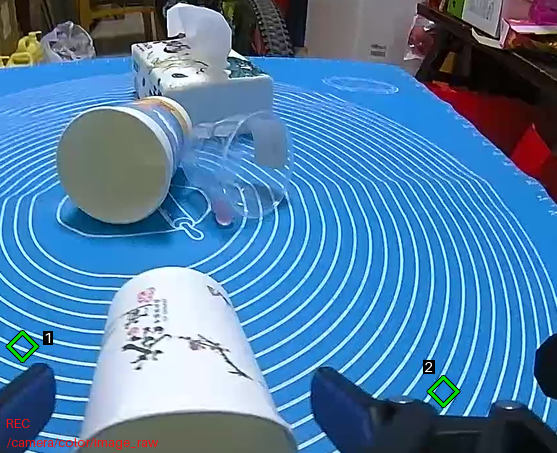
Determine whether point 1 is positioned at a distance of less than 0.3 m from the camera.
Yes

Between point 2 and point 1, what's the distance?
About 0.194 m.

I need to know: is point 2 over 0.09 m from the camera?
Yes

